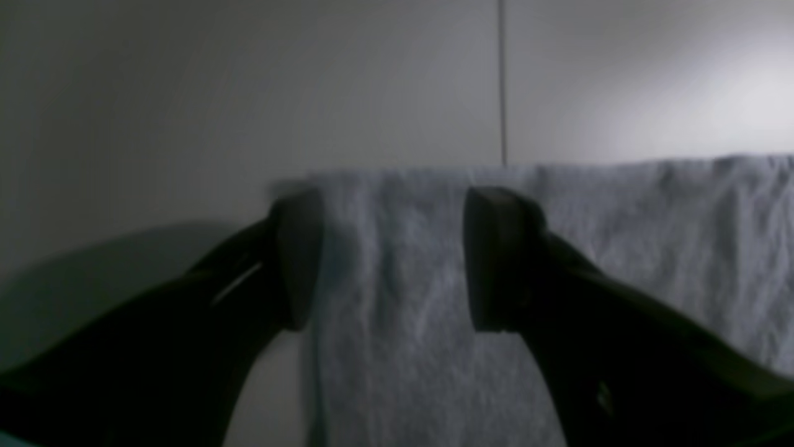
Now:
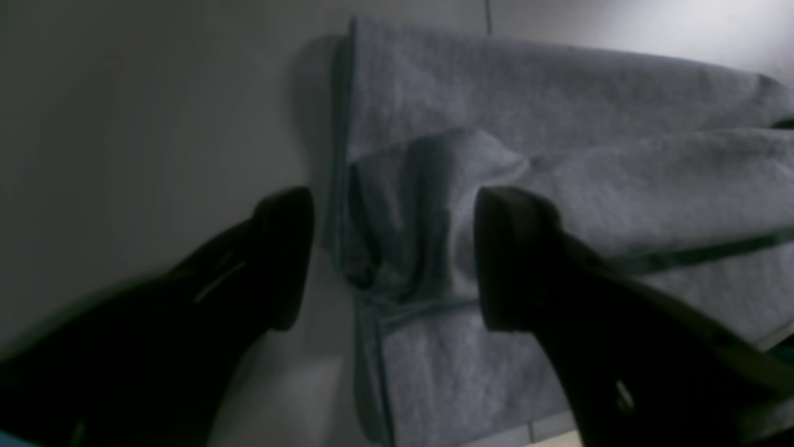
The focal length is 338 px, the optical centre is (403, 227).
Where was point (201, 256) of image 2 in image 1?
on the gripper
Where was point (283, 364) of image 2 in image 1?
out of view
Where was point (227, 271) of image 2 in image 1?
on the gripper
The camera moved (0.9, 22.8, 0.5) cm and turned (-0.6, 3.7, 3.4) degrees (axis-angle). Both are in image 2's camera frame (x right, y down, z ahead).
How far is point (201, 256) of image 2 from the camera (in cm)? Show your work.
In image 1: it moves with the camera, so can't triangulate
Depth ≈ 7.3 cm
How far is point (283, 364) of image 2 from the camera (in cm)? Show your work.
In image 1: out of view, so can't triangulate
Depth ≈ 13.7 cm
